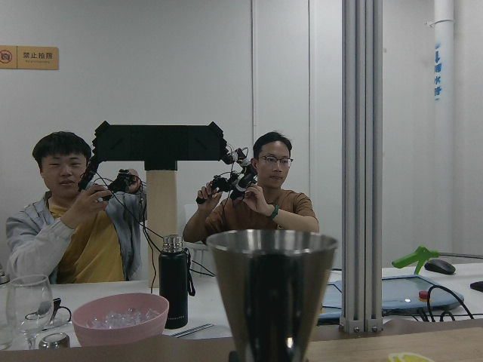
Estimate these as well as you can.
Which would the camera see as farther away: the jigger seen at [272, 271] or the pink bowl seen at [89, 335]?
the pink bowl

